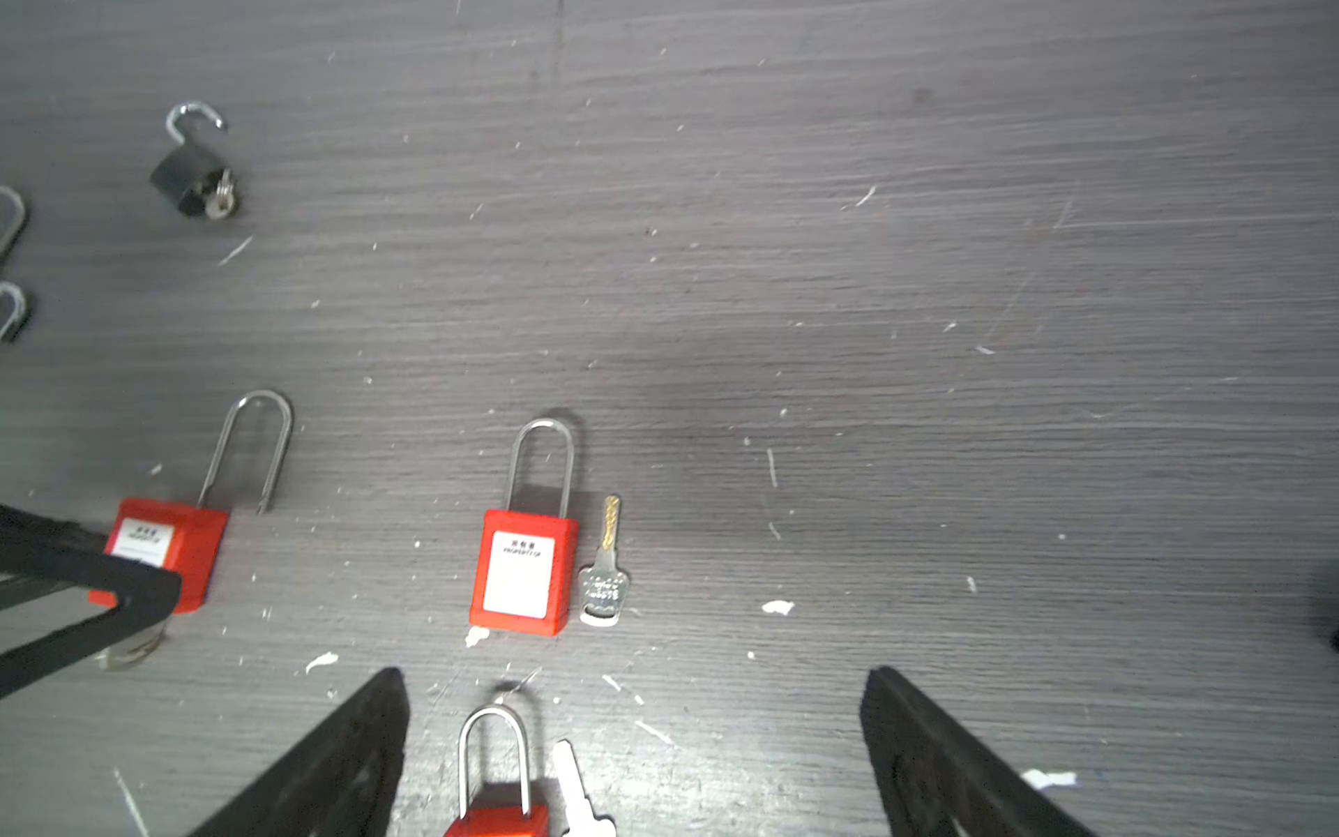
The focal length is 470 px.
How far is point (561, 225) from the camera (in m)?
0.25
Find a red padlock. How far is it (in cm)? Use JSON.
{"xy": [169, 536], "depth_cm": 21.8}
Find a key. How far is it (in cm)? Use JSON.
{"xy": [569, 780], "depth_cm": 20.2}
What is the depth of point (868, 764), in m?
0.19
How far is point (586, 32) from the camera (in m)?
0.27
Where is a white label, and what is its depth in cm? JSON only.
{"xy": [523, 553], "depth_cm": 20.0}
